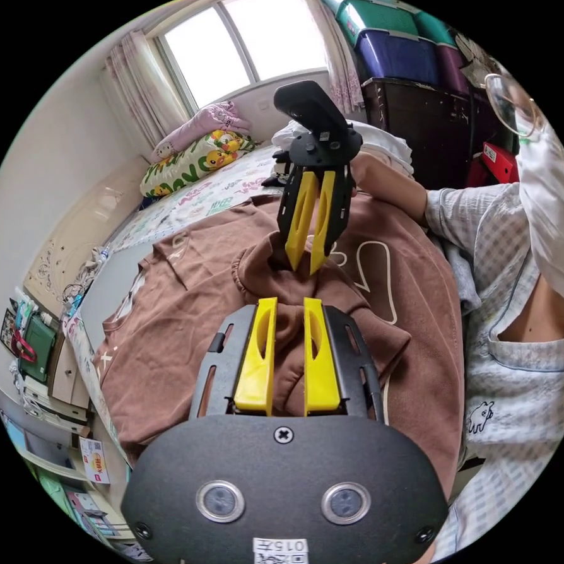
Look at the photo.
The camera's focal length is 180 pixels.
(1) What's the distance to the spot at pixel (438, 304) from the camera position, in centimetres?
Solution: 18.2 centimetres
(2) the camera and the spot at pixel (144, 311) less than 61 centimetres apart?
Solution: Yes
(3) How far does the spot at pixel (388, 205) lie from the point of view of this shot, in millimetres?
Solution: 314 millimetres
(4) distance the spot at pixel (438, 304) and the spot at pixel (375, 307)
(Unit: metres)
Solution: 0.097 metres
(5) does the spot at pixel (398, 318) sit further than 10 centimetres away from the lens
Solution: Yes
